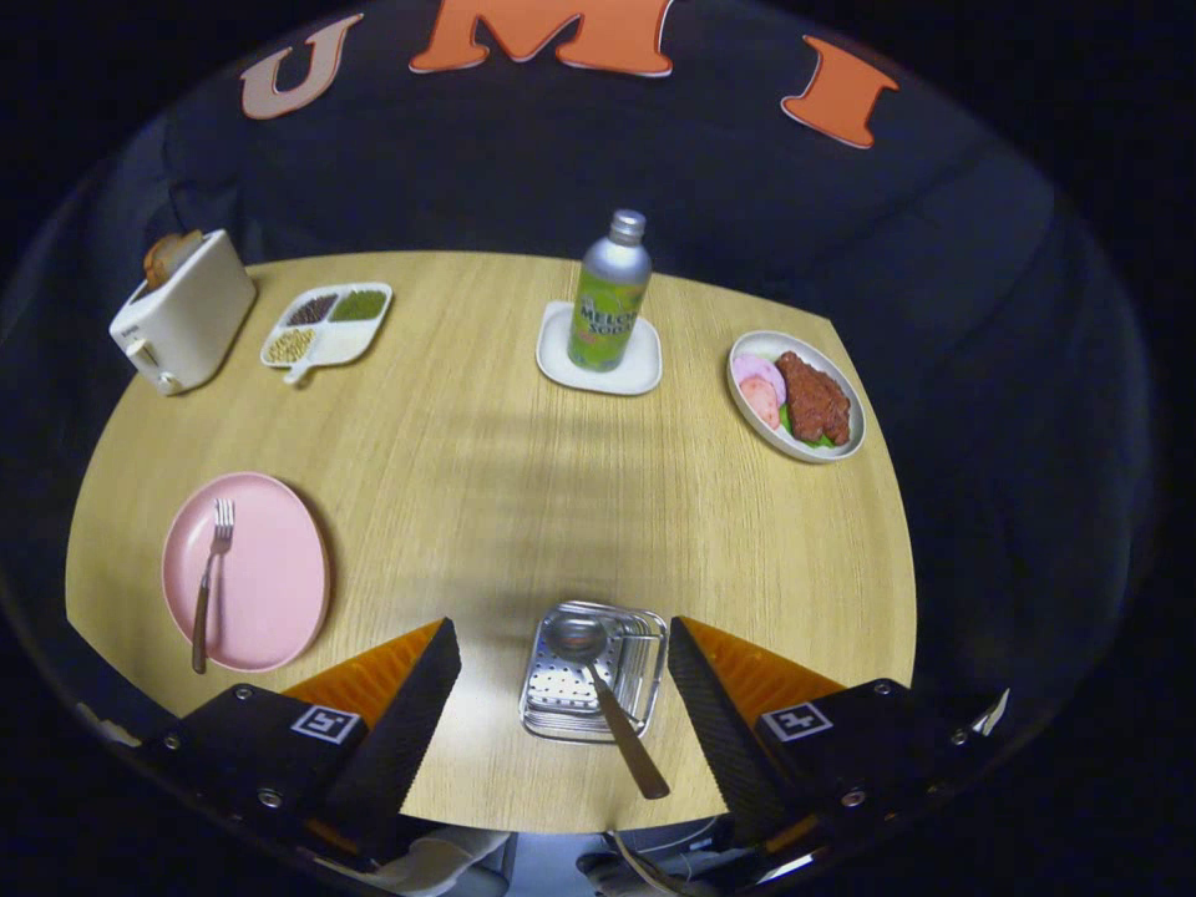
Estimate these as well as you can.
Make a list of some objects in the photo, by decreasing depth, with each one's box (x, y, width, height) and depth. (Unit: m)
1. white bowl: [726, 330, 140, 133], 0.452 m
2. white divided dish: [536, 301, 127, 94], 0.423 m
3. white divided dish: [259, 282, 133, 102], 0.395 m
4. brown meat: [775, 351, 76, 95], 0.392 m
5. green soda bottle: [568, 209, 84, 162], 0.290 m
6. fork with brown handle: [192, 500, 42, 174], 0.286 m
7. pink plate: [162, 472, 167, 201], 0.268 m
8. metal tray: [520, 602, 148, 141], 0.258 m

